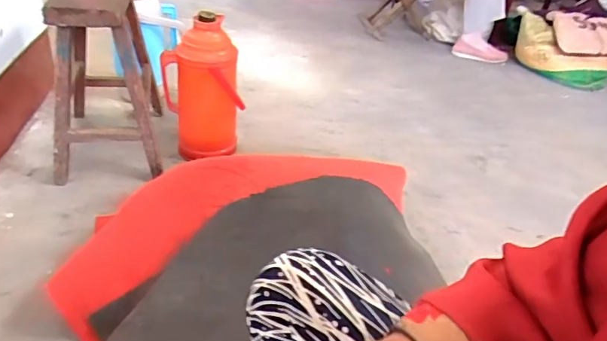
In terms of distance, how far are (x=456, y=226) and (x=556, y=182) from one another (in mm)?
475

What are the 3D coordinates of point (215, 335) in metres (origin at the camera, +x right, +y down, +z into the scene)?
(-0.119, 0.221, 0.643)

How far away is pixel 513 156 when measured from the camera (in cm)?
157.5

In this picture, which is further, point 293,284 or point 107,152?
point 107,152

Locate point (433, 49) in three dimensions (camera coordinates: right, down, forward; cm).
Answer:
(64.9, -60.8, 241.6)

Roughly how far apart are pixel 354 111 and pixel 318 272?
50.27 inches

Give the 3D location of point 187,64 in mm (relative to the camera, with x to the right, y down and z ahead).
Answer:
(-283, -258, 1147)

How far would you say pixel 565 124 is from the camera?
1928mm

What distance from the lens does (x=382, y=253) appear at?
0.854 m

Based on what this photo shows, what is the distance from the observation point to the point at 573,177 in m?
1.530

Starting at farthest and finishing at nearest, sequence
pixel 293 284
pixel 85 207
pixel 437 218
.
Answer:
pixel 437 218 > pixel 85 207 > pixel 293 284

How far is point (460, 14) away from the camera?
241.3 cm

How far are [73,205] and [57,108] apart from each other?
229mm

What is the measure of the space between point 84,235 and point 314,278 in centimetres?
74.8

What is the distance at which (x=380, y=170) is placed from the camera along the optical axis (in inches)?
44.02

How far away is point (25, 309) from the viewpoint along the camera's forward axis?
0.862m

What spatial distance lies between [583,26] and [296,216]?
1986mm

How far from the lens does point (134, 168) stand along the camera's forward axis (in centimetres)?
123.3

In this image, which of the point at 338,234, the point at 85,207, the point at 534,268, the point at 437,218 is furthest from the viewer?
the point at 437,218

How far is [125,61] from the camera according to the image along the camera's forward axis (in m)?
1.071

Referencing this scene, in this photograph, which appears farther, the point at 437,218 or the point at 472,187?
the point at 472,187

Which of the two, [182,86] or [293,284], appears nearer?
[293,284]

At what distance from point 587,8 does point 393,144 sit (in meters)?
1.584
